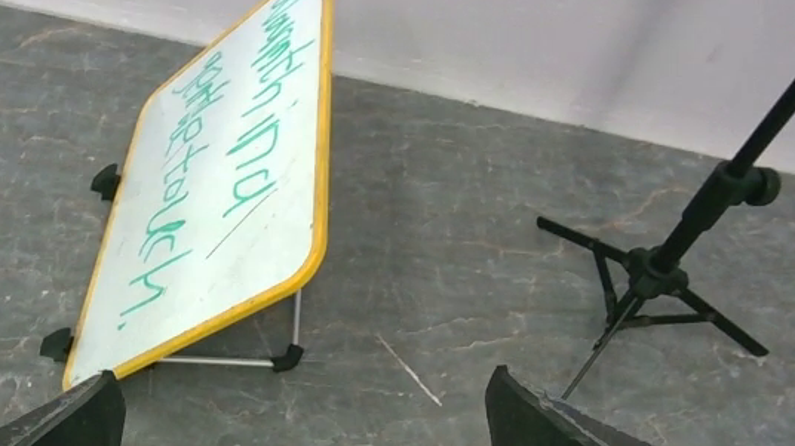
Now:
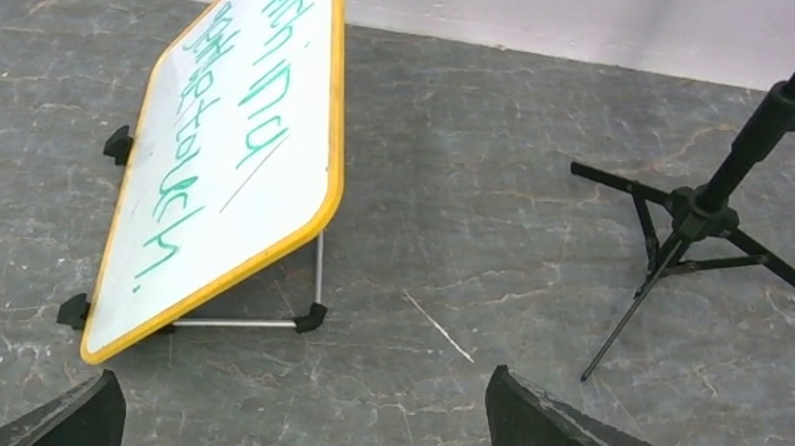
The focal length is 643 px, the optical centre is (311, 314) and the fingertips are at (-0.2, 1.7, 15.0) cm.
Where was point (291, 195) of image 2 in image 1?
[277, 246]
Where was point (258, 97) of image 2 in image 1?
[246, 148]
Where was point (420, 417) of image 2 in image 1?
out of view
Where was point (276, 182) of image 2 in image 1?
[262, 233]
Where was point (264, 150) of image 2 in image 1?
[251, 201]
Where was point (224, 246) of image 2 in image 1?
[211, 291]
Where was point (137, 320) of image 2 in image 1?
[122, 357]
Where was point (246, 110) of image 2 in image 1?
[235, 160]
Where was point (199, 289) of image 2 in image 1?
[185, 331]
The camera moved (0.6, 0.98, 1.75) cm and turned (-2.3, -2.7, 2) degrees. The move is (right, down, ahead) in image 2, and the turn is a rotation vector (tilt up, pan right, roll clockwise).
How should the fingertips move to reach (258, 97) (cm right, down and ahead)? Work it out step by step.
Same point in image 1: (246, 148)
Lens distortion: small
Without the rotation = (246, 148) rotated by (2.3, 2.7, -2) degrees = (270, 123)
Disparity in y = 123 - 97 = 26 px
Pixels from centre = 123 - 314 = -191 px
Depth = (focal length × move down - pixels from centre × move ahead) / disparity = (643 × 0.98 - (-191) × 1.75) / 26 = (630.14 - (-334.25)) / 26 = 964.39 / 26 = 37.1 cm
Right of the camera = (x - centre x) × depth / focal length = (258 - 311) × 37.1 / 643 = -3.1 cm
Down from the camera = (y - centre y) × depth / focal length = (97 - 314) × 37.1 / 643 = -12.5 cm
From the fingertips = (right, down, depth) - fingertips = (-3.1, -12.5, 37.1) - (-0.2, 1.7, 15.0) = (-2.9, -14.2, 22.1) cm
Between the fingers? no
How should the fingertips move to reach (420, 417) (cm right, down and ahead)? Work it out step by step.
Same point in image 1: out of view, so can't triangulate
Estimated depth ≈ 39.2 cm
Right of the camera = (x - centre x) × depth / focal length = (420 - 311) × 39.2 / 643 = 6.6 cm
Down from the camera = (y - centre y) × depth / focal length = (417 - 314) × 39.2 / 643 = 6.3 cm
From the fingertips = (right, down, depth) - fingertips = (6.6, 6.3, 39.2) - (-0.2, 1.7, 15.0) = (6.8, 4.6, 24.2) cm
Between the fingers? no
